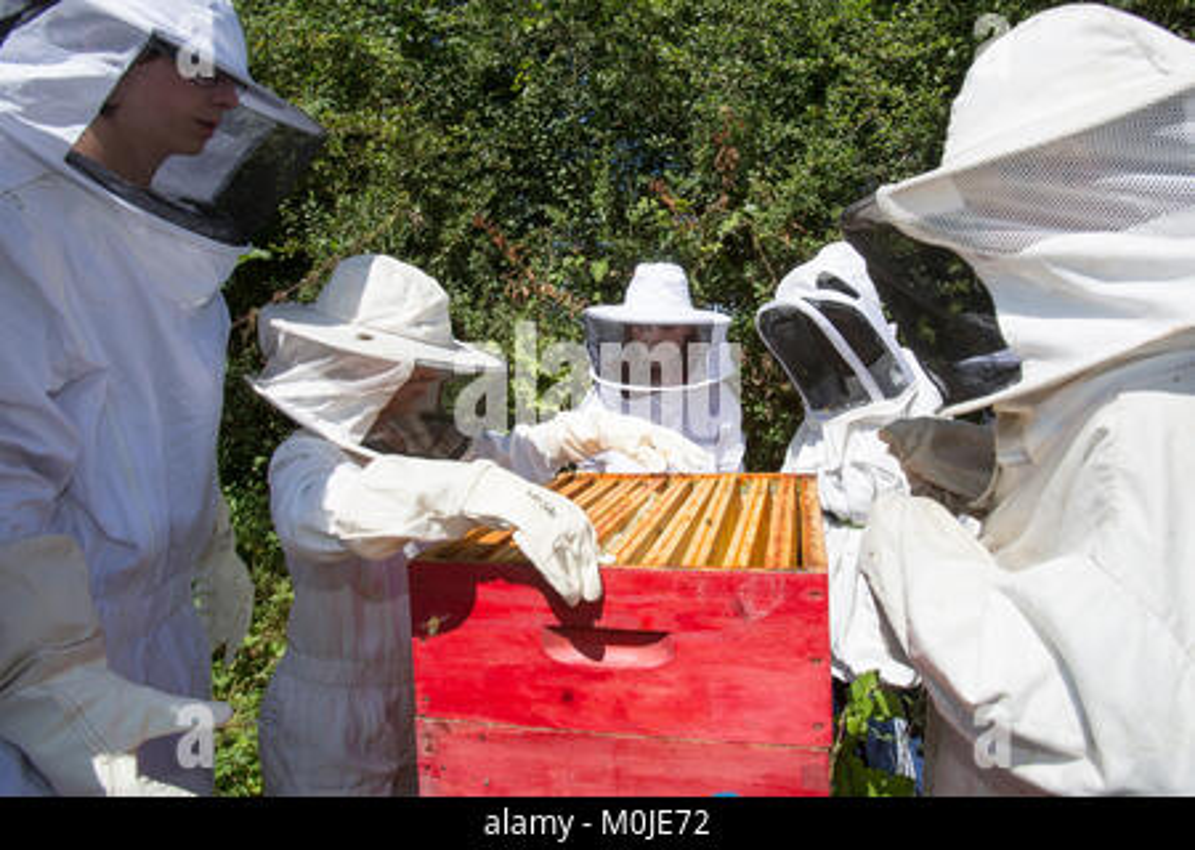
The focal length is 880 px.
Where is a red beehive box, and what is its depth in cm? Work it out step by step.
Location: (636, 652)
Edge pixels: (418, 699), (821, 604)
Size in the image = sqrt((821 - 418)**2 + (699 - 604)**2) = 414 px
Real size ~ 37.5 cm
Distance = focal length * real size / size in the image = 880 * 37.5 / 414 = 79.7 cm
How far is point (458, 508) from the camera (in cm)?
83.3
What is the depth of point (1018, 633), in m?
0.64
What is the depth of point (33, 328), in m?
0.84
